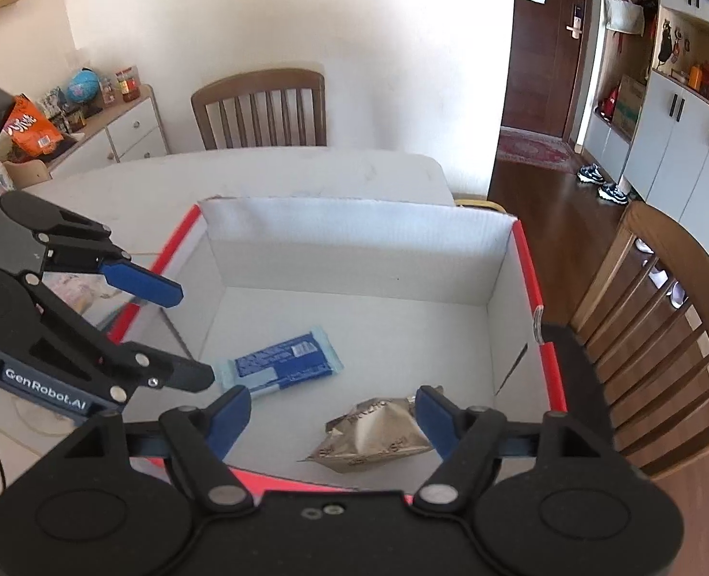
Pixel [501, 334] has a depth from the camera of 28.1 cm.
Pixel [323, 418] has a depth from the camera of 26.8 cm.
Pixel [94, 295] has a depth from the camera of 37.4 cm.
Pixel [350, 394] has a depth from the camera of 28.2 cm.
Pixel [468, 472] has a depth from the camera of 6.2 cm.
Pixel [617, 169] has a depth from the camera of 187.6 cm.
